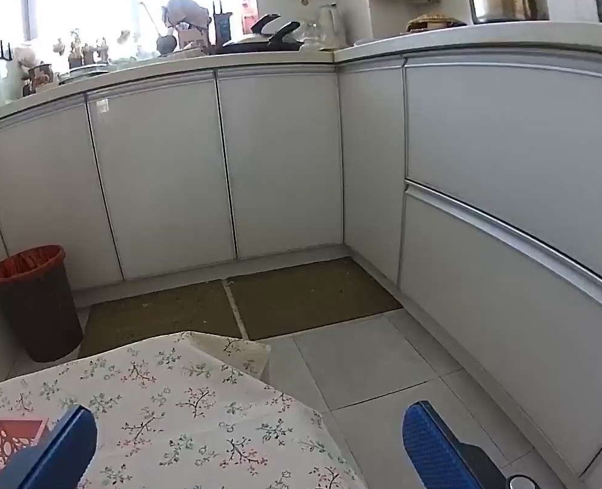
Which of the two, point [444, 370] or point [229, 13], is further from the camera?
Point [229, 13].
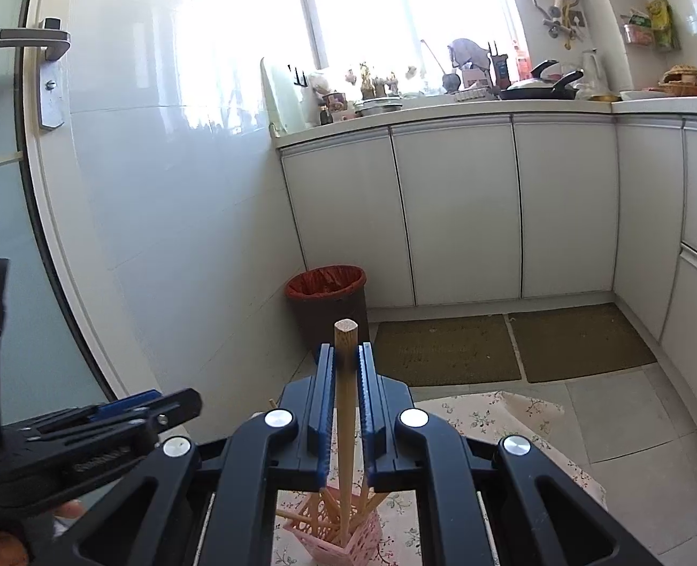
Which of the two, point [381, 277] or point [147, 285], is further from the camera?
Point [381, 277].
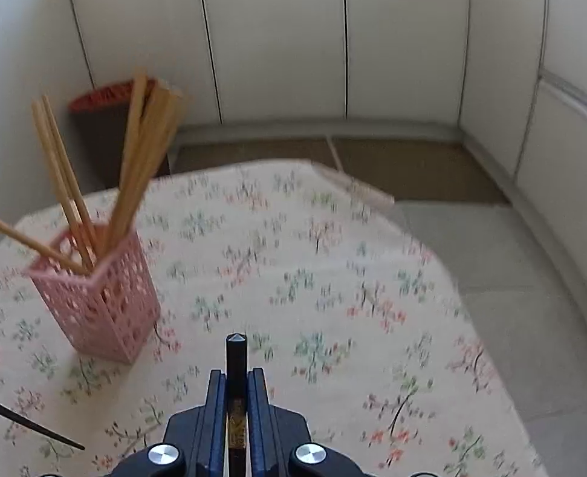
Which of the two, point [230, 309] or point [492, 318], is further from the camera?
Point [492, 318].
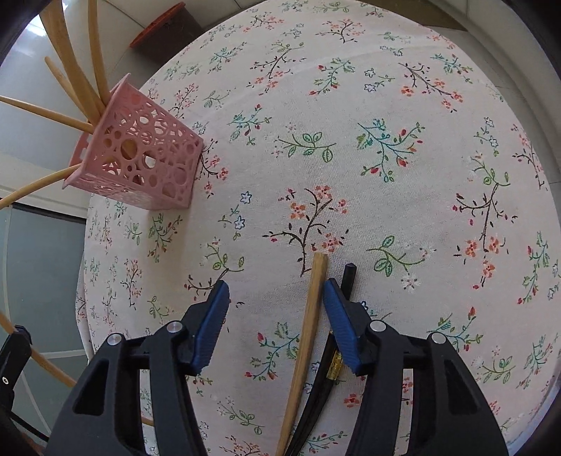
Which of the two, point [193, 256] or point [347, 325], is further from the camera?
Point [193, 256].
